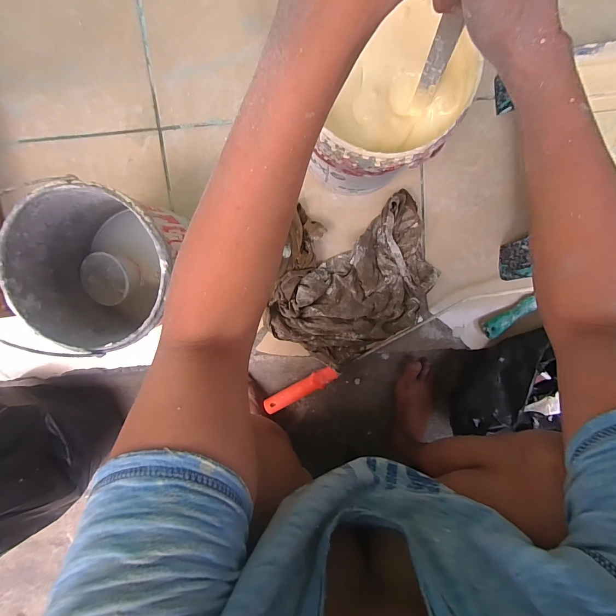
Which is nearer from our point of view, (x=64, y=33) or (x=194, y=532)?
(x=194, y=532)

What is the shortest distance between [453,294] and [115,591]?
528 mm

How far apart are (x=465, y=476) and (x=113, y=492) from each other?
29.6 cm

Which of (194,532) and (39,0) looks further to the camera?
(39,0)

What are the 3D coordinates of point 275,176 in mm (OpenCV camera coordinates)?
(-16, -67, 157)

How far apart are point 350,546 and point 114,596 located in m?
0.212

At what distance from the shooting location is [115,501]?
160 millimetres

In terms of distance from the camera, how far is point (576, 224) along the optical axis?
223 millimetres

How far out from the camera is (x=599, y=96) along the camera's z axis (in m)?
0.437

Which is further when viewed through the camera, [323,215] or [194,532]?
[323,215]

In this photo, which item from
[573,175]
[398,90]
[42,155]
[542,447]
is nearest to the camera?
[573,175]

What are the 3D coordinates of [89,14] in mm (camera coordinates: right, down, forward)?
(-319, -428, 447)

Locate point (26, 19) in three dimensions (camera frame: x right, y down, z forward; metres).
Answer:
(-0.415, -0.424, 0.452)

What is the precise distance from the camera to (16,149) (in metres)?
0.473

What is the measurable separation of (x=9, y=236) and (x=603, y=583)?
529 mm

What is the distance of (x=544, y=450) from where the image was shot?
25.4 centimetres

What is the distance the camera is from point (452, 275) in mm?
517

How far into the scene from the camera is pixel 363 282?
1.591 feet

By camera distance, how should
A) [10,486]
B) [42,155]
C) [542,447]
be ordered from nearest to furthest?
[542,447] < [10,486] < [42,155]

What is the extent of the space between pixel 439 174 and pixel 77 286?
1.839 ft

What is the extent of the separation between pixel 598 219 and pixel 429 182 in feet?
0.998

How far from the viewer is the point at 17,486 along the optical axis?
0.425 m

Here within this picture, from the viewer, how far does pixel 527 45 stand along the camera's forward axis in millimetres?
177
